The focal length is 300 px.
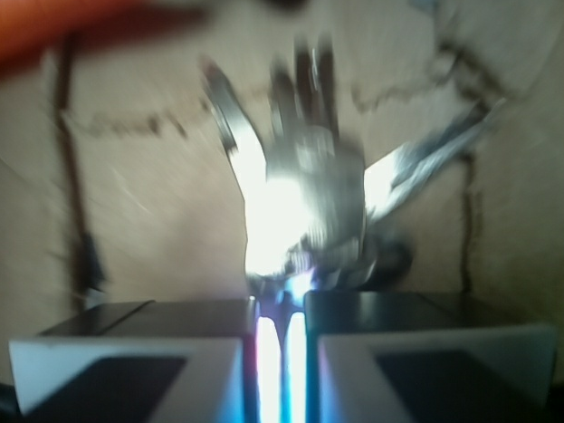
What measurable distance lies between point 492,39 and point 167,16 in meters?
0.085

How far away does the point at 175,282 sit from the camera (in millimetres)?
78

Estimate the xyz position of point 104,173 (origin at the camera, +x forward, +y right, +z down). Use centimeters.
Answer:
(7.9, -4.9, -1.0)

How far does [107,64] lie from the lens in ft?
0.260

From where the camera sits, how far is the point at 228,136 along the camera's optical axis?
0.252ft

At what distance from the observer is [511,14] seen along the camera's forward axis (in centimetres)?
6.8

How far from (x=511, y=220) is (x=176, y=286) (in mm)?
85

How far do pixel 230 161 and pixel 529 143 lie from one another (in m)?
0.073

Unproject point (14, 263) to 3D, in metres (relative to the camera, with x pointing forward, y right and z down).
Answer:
(0.077, -0.077, 0.015)

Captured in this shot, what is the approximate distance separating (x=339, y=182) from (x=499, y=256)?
0.139 feet

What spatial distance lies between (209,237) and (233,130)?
2.8 centimetres

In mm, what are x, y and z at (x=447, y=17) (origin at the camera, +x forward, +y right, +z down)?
(70, 41, -48)

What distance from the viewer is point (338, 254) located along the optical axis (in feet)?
0.242

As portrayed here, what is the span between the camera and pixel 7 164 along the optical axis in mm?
79

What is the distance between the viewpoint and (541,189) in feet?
0.225

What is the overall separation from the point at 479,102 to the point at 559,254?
0.042 meters

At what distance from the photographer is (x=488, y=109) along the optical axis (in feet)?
0.228

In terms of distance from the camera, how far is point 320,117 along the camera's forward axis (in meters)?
0.075
